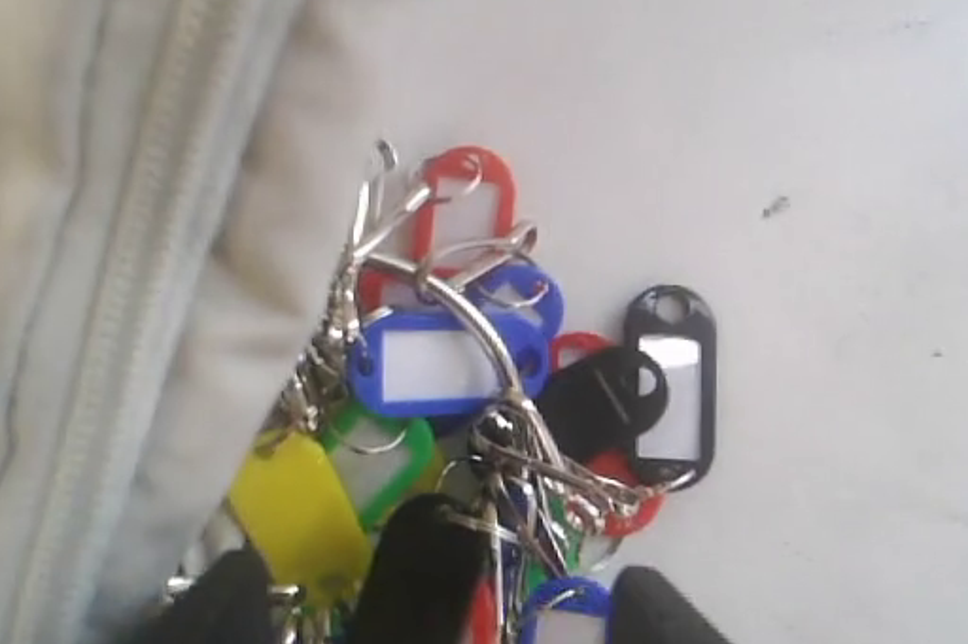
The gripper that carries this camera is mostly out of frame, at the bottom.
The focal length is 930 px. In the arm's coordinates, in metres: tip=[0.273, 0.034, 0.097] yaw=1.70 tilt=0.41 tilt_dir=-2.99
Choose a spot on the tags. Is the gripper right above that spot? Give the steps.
Tags: at (424, 369)
Spot straight below the gripper: (437, 560)
Error right in the image: about -0.003 m
Error up in the image: about 0.038 m
Image right, in the arm's axes = (cos(yaw), sin(yaw)) = (cos(1.70), sin(1.70)) = (-0.129, 0.992)
Image up, in the arm's axes = (-sin(yaw), cos(yaw)) = (-0.992, -0.129)
Move = error right * image right + error up * image up = -0.003 * (-0.129, 0.992) + 0.038 * (-0.992, -0.129) = (-0.037, -0.008) m
Goal = tip + move = (0.273, 0.034) + (-0.037, -0.008) = (0.236, 0.026) m
Distance to move = sqrt((-0.037)^2 + (-0.008)^2) = 0.038 m
Lined up (within 0.02 m)? 0.038 >= 0.02, so no
